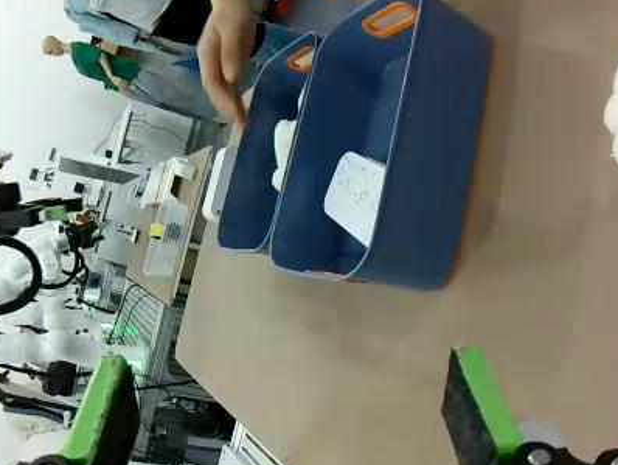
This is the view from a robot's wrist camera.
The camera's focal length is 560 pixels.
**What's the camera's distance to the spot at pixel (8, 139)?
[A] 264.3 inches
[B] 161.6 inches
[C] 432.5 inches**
B

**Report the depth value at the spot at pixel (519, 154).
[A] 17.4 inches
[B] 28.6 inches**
A

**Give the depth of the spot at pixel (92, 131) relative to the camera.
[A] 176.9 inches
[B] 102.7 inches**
A

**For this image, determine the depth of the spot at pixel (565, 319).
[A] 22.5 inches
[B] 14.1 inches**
B

